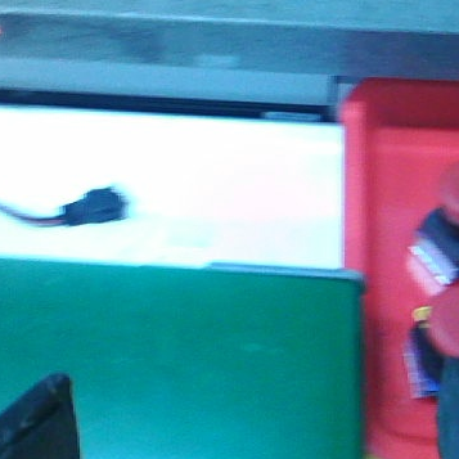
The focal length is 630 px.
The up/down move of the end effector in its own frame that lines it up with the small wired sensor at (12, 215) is 6.0 cm down.
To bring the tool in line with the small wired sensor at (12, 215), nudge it left.
